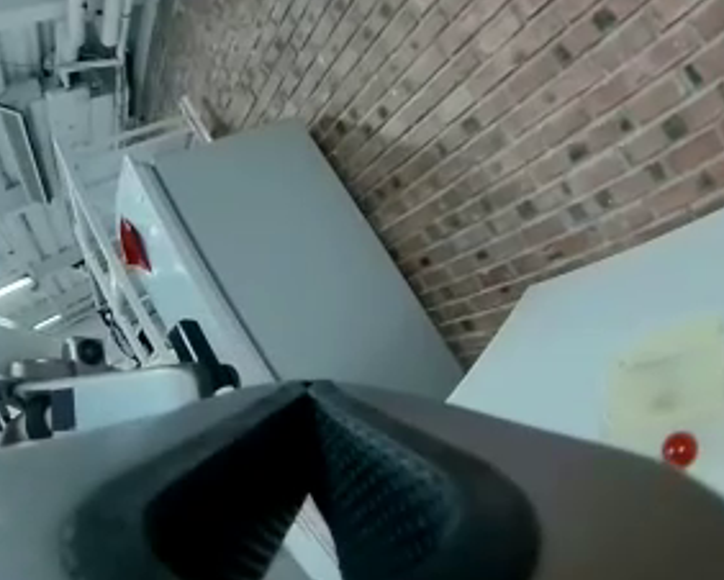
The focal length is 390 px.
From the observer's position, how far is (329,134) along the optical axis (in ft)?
3.707

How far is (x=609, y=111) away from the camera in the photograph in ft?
2.082

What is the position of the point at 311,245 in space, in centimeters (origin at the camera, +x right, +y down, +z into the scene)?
(-12.9, -11.4, 100.2)

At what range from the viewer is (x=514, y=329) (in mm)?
806

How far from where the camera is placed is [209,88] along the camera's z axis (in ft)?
4.644

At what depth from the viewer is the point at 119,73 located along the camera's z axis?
1.580m

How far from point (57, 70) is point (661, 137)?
239.7cm

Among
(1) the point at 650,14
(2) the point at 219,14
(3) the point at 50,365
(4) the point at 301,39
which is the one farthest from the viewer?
(2) the point at 219,14

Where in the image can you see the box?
(673, 378)

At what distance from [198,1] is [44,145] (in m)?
1.546

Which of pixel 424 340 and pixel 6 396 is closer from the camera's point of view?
pixel 6 396

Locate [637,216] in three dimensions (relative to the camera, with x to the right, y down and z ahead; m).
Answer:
(0.560, -0.119, 0.711)

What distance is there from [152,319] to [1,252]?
3.322 m

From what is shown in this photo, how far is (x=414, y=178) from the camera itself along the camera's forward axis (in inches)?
40.09

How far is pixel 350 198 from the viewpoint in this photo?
1119 mm

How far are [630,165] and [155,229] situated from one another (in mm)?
1019

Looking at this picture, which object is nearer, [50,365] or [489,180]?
[50,365]

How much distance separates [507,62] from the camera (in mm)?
698
